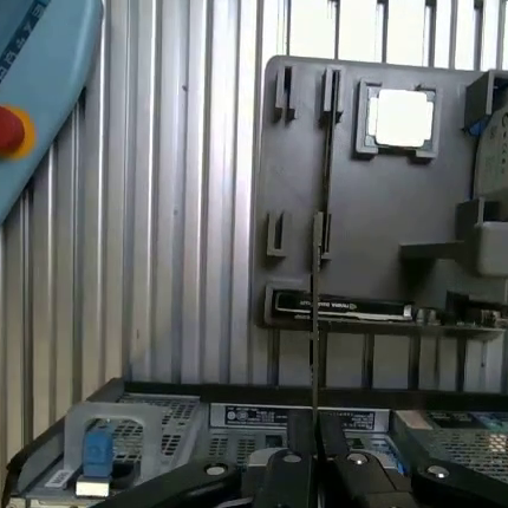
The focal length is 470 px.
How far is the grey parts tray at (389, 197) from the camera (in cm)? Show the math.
Actual size ≈ 17.5 cm
Opposite edges: (257, 193), (472, 170)
Size in pixels = √((472 − 257)² + (193 − 170)²) = 216 px
Distance from the camera = focal length × actual size ÷ size in pixels = 470 × 17.5 ÷ 216 = 38.1 cm
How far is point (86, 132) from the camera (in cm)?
36.8
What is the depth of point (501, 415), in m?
0.37
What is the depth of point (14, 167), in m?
0.33
